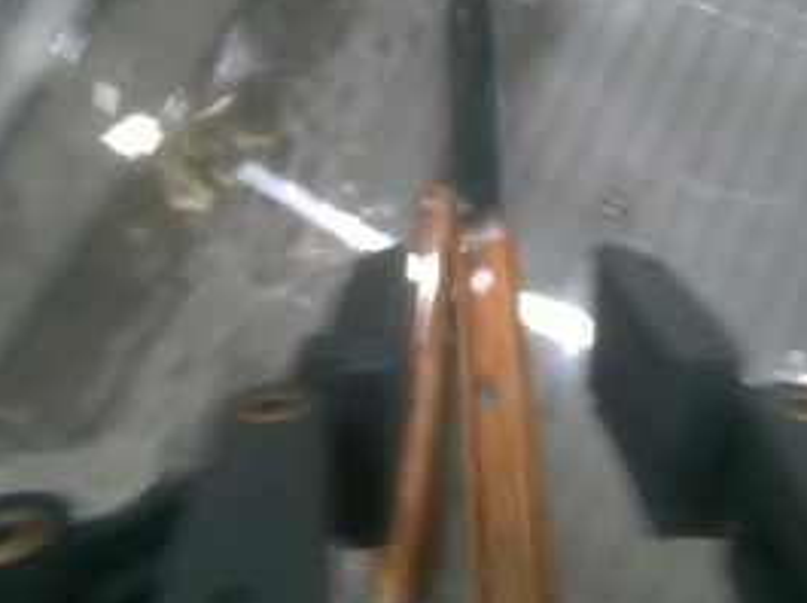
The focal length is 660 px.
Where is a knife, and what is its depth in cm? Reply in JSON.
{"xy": [510, 540], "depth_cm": 8.8}
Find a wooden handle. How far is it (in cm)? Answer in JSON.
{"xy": [513, 589], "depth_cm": 8.8}
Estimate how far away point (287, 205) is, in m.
0.189
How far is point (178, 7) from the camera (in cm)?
21.2
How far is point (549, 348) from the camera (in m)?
0.172
